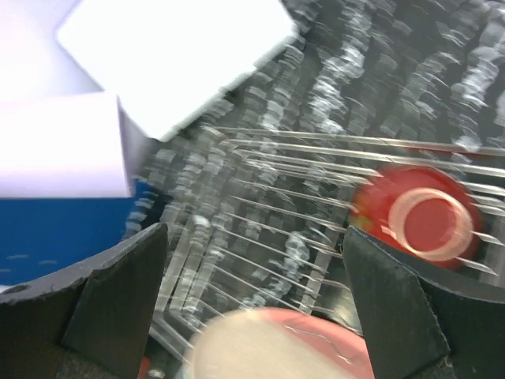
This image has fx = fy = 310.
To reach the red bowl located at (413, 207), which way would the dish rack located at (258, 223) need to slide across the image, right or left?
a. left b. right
b
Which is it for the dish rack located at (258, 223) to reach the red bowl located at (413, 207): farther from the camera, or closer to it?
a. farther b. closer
b
